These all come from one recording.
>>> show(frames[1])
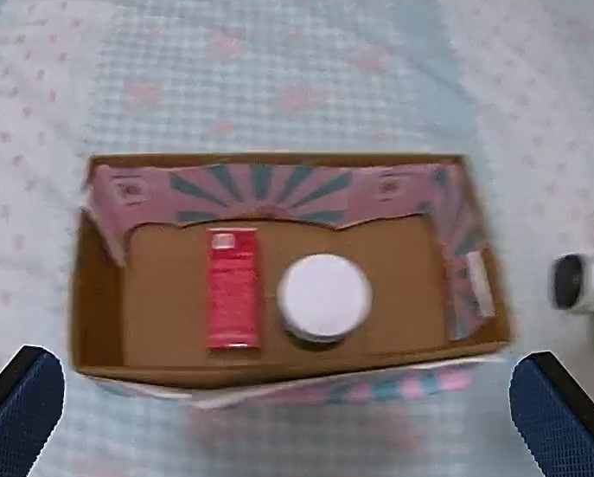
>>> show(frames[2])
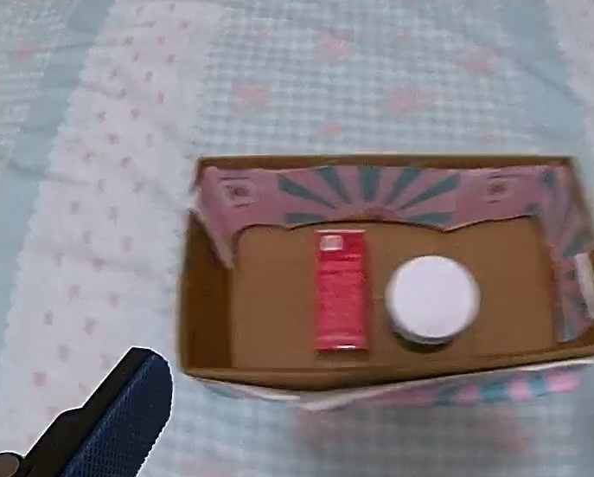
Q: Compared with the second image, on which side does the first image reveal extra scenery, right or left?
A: right
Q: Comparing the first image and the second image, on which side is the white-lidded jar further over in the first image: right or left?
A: left
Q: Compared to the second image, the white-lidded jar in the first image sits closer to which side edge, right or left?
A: left
